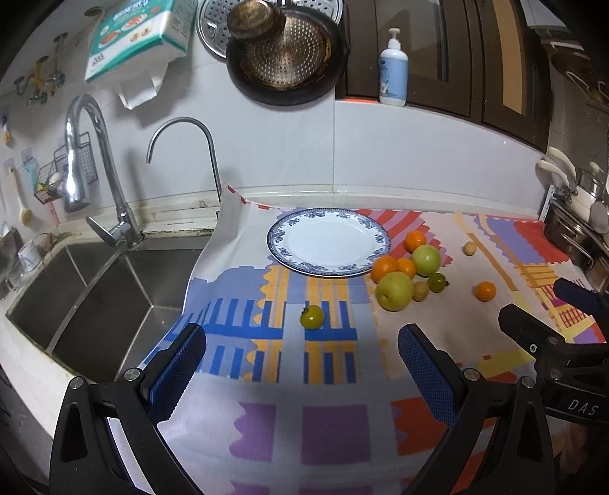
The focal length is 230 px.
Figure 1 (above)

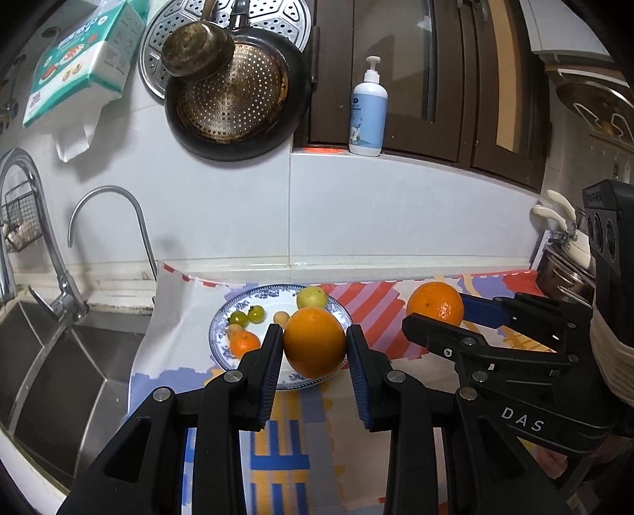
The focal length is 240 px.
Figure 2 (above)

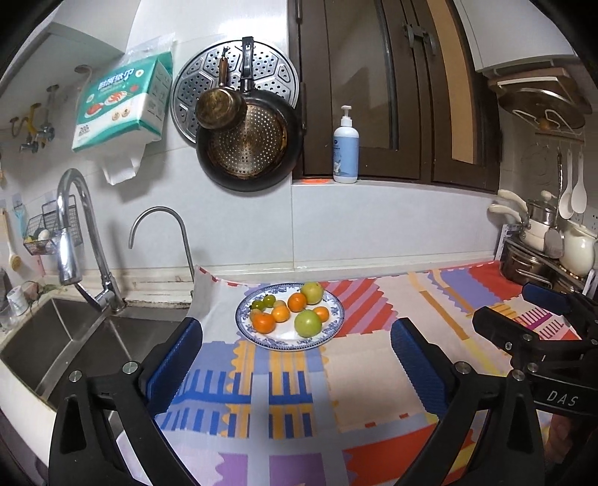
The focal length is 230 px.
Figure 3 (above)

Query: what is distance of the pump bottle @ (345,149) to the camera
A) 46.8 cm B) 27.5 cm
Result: A
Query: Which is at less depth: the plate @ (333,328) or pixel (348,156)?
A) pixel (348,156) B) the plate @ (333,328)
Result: B
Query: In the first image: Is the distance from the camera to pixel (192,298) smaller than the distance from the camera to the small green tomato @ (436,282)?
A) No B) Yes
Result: A
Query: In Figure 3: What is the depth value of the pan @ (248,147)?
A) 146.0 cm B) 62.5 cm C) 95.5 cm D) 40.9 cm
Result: D
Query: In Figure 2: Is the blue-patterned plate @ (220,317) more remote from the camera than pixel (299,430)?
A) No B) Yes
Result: B
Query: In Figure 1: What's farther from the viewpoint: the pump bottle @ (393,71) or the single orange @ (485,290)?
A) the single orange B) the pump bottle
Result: B
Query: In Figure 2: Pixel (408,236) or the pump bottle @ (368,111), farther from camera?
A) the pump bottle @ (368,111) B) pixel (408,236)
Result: B
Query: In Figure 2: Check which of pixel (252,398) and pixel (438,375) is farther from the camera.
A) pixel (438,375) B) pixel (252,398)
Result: A
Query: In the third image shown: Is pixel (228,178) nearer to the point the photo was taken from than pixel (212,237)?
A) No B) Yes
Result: B
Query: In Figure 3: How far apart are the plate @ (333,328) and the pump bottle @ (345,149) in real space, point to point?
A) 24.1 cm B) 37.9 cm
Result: B
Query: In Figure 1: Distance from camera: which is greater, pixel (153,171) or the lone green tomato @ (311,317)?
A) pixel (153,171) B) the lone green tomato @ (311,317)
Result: A
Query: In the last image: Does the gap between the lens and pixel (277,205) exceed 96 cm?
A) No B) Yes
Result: A
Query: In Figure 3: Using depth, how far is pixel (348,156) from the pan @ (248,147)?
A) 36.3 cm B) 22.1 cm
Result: B
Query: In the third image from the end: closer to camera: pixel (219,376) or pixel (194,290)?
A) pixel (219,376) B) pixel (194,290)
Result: A
